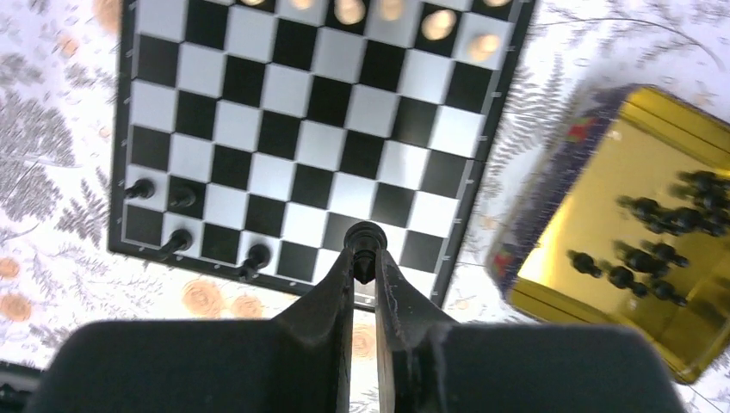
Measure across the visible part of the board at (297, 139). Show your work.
Physical size ≈ 28.0 cm
Edge pixels: (116, 128), (488, 151)
Apparent size = sqrt((488 - 116)^2 + (151 - 128)^2) = 373 px
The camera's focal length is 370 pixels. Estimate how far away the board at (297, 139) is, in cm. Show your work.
Distance = focal length * physical size / apparent size = 370 * 28.0 / 373 = 27.8 cm
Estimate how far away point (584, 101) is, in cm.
27.3
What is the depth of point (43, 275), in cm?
32.8
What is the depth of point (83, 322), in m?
0.339
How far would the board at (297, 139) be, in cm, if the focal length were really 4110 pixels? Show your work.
Distance = focal length * physical size / apparent size = 4110 * 28.0 / 373 = 308.5 cm
